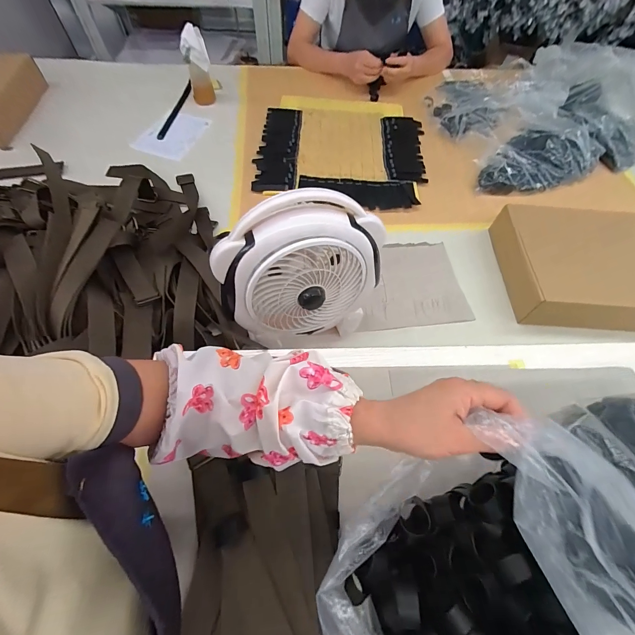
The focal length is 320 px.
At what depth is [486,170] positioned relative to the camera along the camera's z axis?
84.1cm

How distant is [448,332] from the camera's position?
0.624m

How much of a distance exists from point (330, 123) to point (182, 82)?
0.463m

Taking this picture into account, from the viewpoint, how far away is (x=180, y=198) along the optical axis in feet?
2.438

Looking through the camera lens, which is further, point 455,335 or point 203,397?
point 455,335

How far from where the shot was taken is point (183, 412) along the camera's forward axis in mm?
248

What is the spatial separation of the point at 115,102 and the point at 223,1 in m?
1.167

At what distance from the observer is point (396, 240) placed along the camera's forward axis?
0.732 metres

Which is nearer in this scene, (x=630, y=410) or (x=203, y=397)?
(x=203, y=397)

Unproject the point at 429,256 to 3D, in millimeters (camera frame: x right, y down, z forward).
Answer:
(249, -135, 708)

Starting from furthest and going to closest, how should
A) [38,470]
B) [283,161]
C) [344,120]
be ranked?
1. [344,120]
2. [283,161]
3. [38,470]

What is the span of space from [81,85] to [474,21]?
2375mm

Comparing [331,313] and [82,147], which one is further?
[82,147]

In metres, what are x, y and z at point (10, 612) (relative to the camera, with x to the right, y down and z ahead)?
(-0.155, 0.150, 0.162)

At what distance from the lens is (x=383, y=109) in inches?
39.82

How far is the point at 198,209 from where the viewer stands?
2.409ft

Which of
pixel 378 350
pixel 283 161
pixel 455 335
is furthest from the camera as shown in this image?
pixel 283 161

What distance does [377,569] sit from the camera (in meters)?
0.295

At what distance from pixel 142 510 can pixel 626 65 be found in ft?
4.794

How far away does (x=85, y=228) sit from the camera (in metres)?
0.541

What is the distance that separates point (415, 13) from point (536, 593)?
5.254 ft

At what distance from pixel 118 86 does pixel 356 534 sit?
4.342ft

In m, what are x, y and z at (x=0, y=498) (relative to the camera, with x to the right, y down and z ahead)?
(-0.169, 0.096, 0.170)
